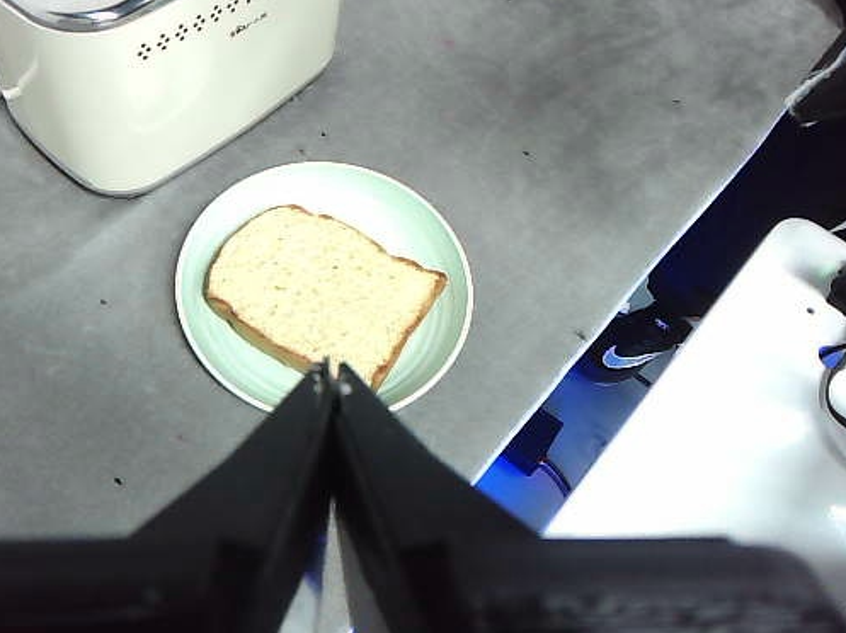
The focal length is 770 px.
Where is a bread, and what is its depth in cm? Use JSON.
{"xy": [297, 281], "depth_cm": 53.4}
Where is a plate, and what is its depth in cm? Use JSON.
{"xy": [365, 198], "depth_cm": 58.2}
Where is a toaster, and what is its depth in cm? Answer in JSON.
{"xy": [150, 31], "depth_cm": 44.6}
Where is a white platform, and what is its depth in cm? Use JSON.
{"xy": [732, 451], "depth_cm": 50.2}
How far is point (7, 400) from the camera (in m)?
0.487
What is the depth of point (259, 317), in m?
0.513
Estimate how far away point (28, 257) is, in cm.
54.2
